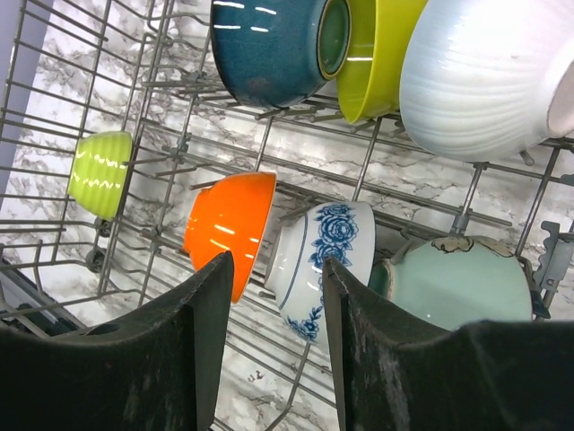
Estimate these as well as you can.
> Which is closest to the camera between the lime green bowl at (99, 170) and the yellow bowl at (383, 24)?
the yellow bowl
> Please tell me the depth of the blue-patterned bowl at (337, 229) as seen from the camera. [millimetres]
approx. 233 millimetres
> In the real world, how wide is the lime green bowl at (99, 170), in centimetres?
approx. 5.5 centimetres
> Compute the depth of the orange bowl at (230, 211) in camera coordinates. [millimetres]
approx. 262 millimetres
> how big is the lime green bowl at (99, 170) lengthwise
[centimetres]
approx. 8.8 centimetres
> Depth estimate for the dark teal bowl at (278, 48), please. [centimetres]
approx. 23.8 centimetres
